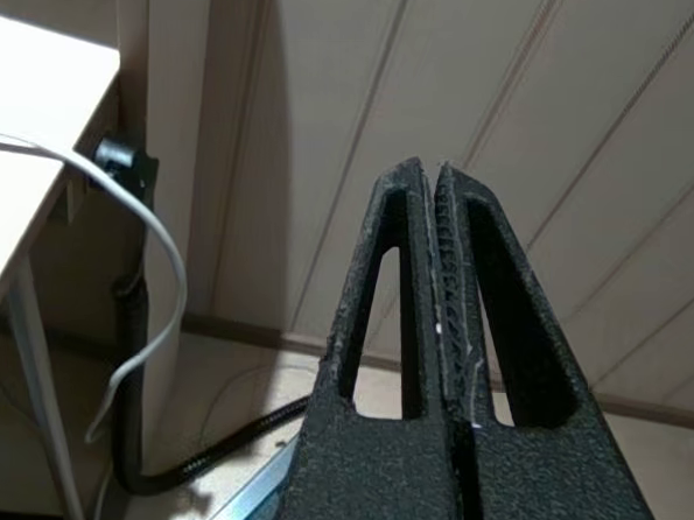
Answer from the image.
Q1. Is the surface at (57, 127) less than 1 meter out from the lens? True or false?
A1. True.

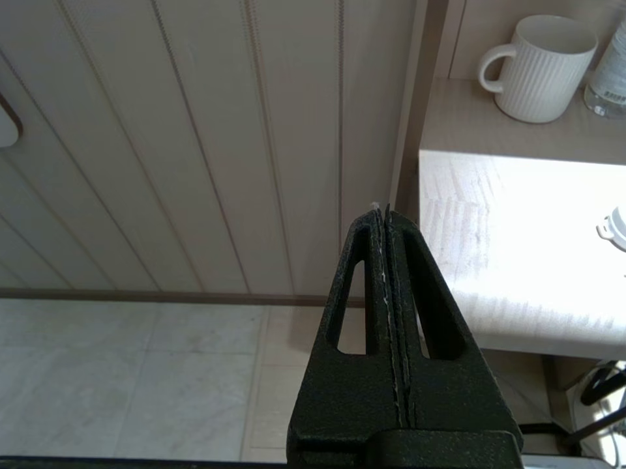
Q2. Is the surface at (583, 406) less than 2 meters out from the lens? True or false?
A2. True.

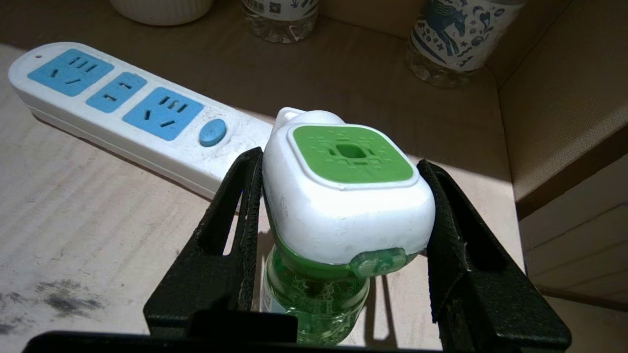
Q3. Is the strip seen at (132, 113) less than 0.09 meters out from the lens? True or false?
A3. False.

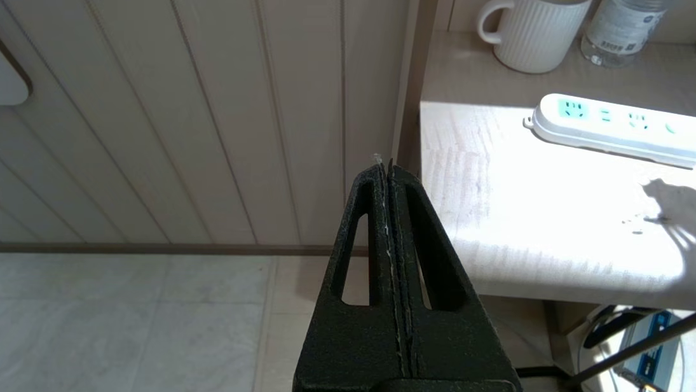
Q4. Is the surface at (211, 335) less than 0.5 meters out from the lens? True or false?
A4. False.

